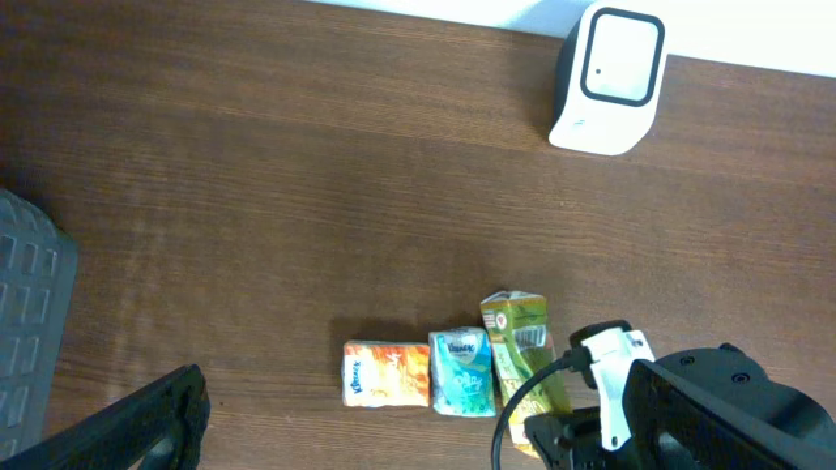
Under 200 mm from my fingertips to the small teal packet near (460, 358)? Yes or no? No.
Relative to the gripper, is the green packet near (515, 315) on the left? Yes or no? No.
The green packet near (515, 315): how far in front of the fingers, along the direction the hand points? 225 mm.
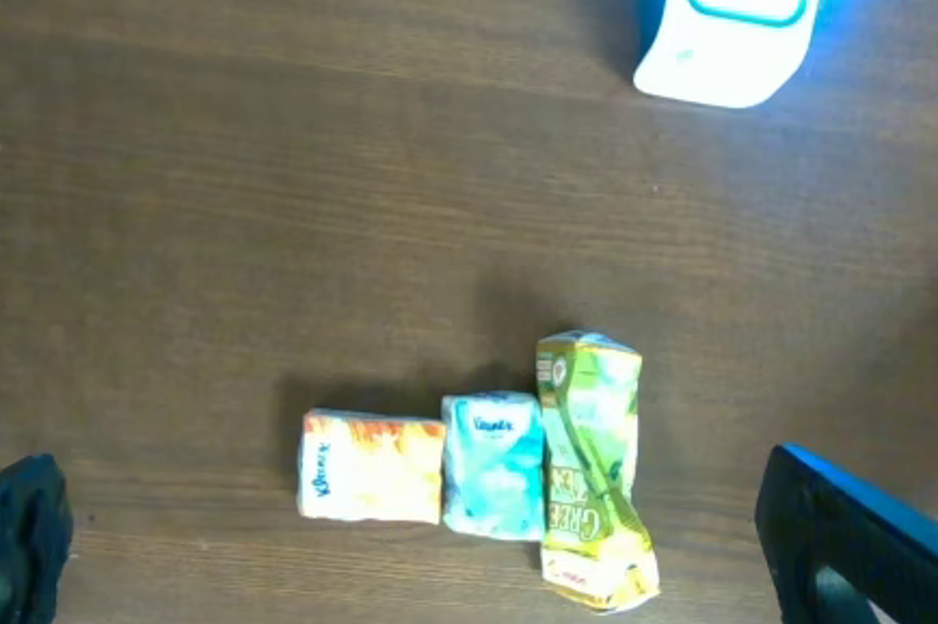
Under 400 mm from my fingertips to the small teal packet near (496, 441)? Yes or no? Yes.
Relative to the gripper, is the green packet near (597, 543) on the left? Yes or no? No.
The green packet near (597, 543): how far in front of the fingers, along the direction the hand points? 177 mm.
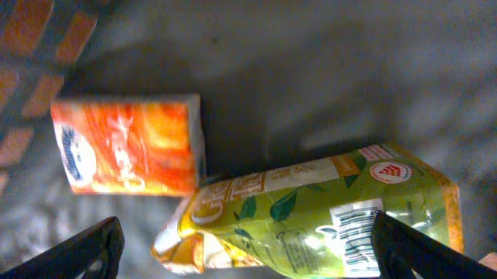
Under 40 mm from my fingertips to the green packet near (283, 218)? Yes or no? Yes.
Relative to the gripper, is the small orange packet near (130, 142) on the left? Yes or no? Yes.
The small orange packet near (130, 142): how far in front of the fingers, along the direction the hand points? 44 mm.
